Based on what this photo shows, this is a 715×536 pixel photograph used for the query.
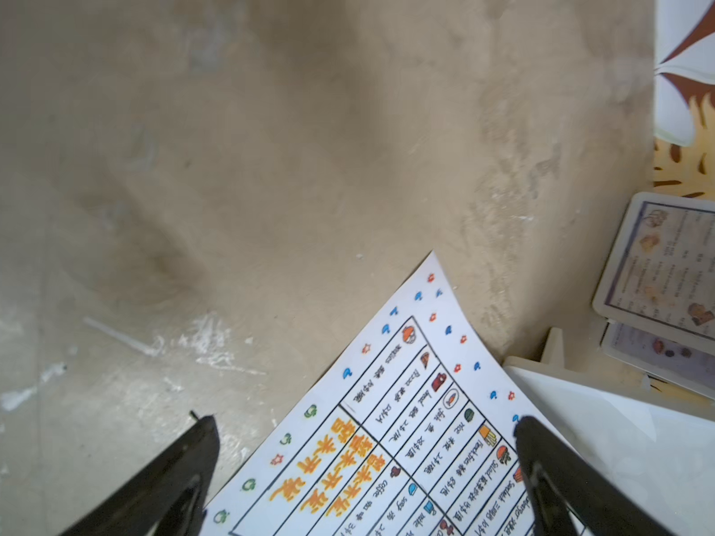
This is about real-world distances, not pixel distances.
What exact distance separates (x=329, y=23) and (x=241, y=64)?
44 millimetres

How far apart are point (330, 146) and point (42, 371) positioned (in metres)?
0.13

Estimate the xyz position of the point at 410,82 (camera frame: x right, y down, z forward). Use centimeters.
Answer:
(2.9, -9.4, 16.1)

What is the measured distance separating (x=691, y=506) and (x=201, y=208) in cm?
41.5

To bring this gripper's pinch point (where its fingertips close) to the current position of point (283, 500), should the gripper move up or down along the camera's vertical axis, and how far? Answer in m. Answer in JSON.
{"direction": "down", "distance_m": 0.075}

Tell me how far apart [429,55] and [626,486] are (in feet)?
1.27

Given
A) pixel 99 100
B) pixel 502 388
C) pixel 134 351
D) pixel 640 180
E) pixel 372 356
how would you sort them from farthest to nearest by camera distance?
pixel 640 180
pixel 502 388
pixel 372 356
pixel 134 351
pixel 99 100

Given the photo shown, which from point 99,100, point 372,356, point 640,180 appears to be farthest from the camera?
point 640,180

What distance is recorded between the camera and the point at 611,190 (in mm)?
350

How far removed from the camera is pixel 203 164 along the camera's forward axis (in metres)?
0.12

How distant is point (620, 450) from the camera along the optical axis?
0.25m

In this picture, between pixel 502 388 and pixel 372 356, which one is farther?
pixel 502 388

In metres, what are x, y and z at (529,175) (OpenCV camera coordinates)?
(0.144, -0.072, 0.242)

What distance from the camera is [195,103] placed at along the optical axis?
4.42 inches

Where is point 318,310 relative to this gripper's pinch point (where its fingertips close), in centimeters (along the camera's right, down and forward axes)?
(-2.5, -2.9, 6.5)

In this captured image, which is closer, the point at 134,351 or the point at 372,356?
the point at 134,351

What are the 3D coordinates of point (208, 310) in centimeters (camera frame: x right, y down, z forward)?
(-6.2, 1.7, 13.1)

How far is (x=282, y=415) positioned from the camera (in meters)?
0.16

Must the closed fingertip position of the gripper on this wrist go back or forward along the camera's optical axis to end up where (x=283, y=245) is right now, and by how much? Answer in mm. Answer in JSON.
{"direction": "forward", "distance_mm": 46}

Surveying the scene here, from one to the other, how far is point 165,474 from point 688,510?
0.40 metres

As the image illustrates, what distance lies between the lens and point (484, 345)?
261 mm

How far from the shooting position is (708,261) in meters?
0.33

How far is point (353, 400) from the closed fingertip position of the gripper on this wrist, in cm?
9.7

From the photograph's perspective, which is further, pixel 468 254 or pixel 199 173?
pixel 468 254

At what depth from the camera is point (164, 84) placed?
10.7 cm

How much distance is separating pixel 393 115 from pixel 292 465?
0.19m

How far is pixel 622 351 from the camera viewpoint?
17.00 inches
